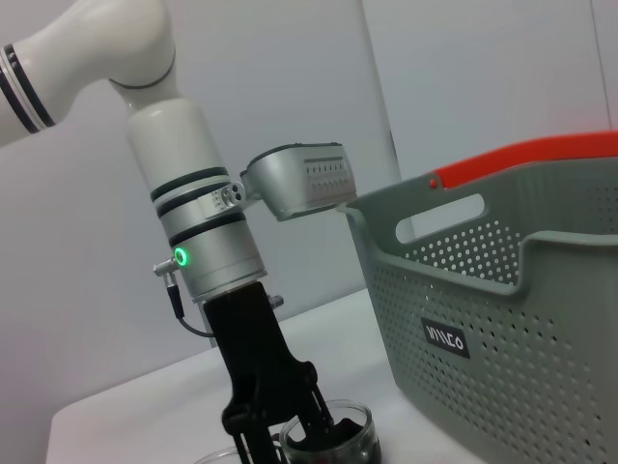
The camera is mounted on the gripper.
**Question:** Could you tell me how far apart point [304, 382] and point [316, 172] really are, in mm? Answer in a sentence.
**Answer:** Point [304, 382] and point [316, 172] sit about 162 millimetres from each other.

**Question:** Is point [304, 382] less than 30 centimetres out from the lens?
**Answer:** no

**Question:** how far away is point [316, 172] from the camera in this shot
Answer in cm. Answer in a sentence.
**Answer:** Measured from the camera, point [316, 172] is 44.8 centimetres away.

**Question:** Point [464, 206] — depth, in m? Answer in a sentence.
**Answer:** Along the camera's viewing axis, point [464, 206] is 0.828 metres out.

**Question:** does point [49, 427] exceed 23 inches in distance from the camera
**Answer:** yes

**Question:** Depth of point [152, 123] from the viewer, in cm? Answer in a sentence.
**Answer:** The camera is separated from point [152, 123] by 44.3 centimetres.

